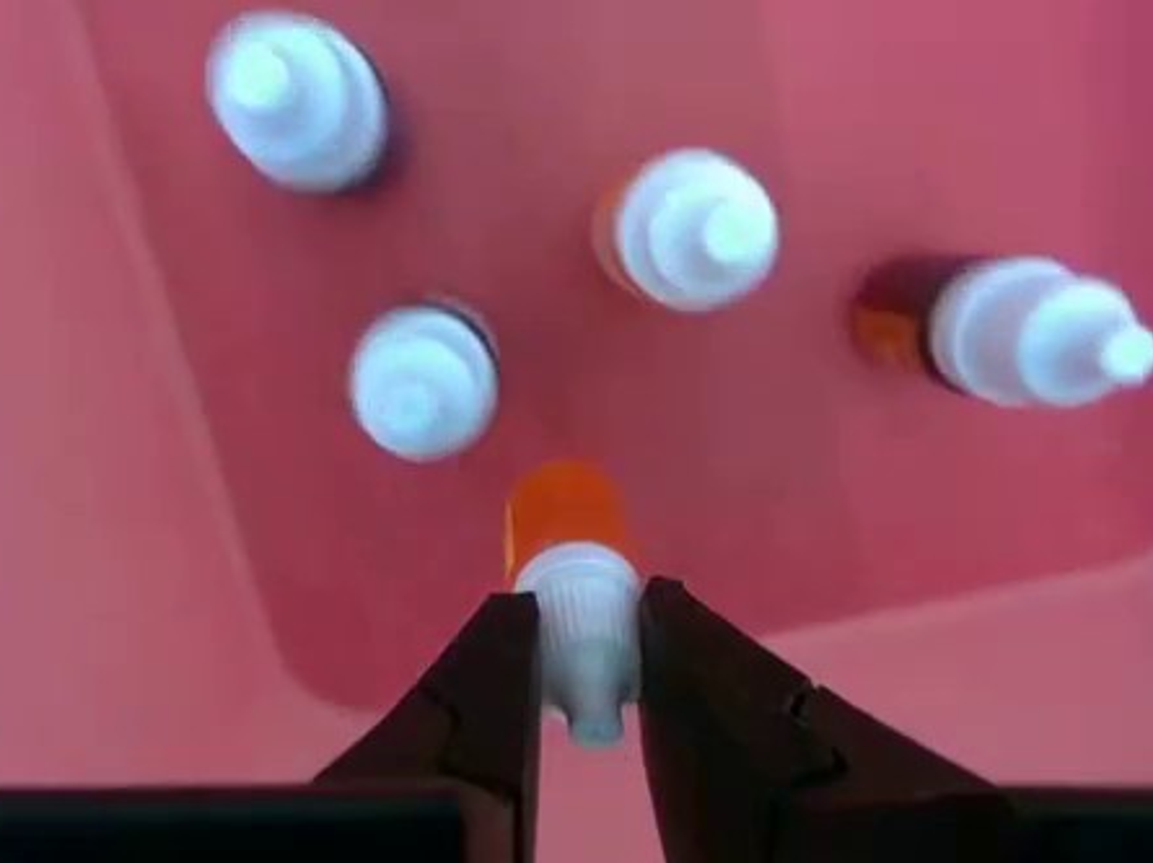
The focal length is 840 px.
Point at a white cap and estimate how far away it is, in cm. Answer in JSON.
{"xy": [296, 92], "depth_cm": 8.4}
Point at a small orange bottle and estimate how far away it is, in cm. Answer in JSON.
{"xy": [566, 527], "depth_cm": 11.6}
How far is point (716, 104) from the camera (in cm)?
12.7
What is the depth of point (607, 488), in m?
0.132
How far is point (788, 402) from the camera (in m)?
0.139
